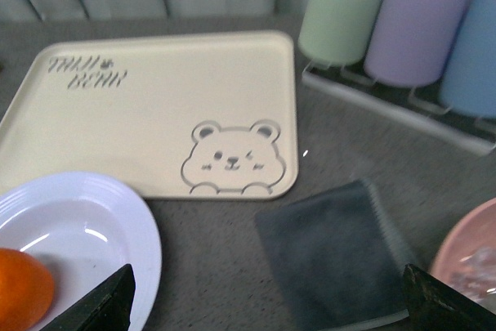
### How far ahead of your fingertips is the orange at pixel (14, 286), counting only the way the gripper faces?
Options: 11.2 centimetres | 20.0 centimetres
11.2 centimetres

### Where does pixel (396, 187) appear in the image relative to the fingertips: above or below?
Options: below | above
above

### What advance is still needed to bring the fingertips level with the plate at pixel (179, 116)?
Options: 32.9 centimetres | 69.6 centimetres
32.9 centimetres

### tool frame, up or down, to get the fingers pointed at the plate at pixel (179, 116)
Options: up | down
down

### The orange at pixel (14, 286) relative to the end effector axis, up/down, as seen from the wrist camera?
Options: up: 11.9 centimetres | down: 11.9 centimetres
down: 11.9 centimetres

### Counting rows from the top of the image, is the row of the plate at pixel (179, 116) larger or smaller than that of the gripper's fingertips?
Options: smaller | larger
smaller

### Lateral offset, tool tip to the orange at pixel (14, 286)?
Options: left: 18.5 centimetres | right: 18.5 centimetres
left: 18.5 centimetres

